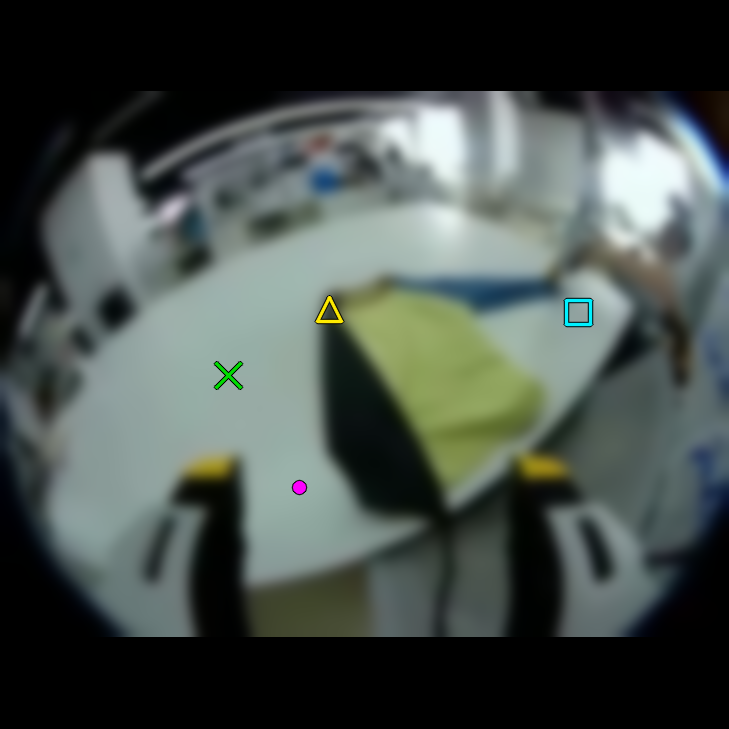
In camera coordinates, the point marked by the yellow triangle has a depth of 18.3 inches.
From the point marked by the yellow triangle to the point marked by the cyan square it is 22.3 inches.
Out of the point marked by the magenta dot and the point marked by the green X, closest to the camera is the point marked by the magenta dot.
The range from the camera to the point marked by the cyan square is 16.3 inches.
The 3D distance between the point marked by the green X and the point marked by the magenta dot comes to 10.4 inches.
